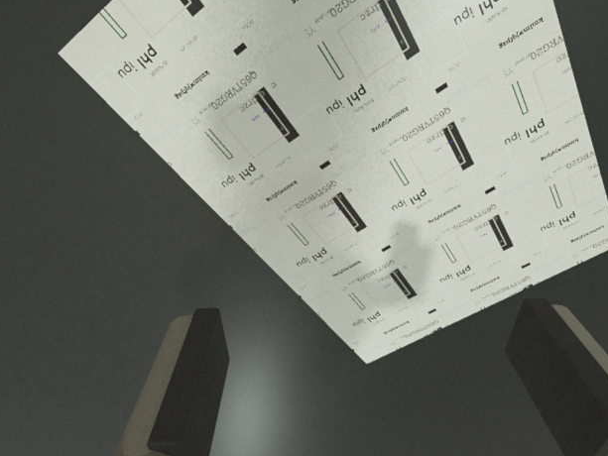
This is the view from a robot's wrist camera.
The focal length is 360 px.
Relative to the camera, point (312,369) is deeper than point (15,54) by 13.4 cm.
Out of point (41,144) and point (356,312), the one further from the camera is point (356,312).
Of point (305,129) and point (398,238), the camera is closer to point (305,129).
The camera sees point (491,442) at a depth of 39.2 cm.
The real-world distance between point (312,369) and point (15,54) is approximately 28.6 cm.
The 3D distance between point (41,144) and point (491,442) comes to 48.5 cm.
